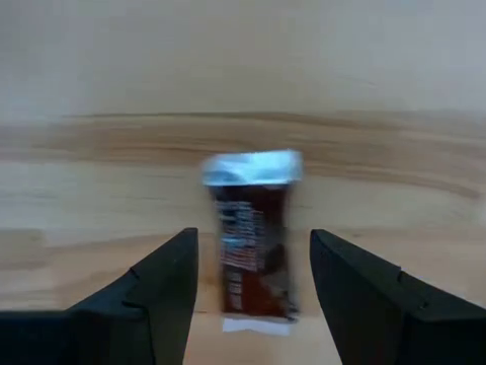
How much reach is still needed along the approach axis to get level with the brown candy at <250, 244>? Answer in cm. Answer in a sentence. The forward offset of the brown candy at <250, 244> from the gripper's fingertips along the gripper's axis is 0.7 cm.
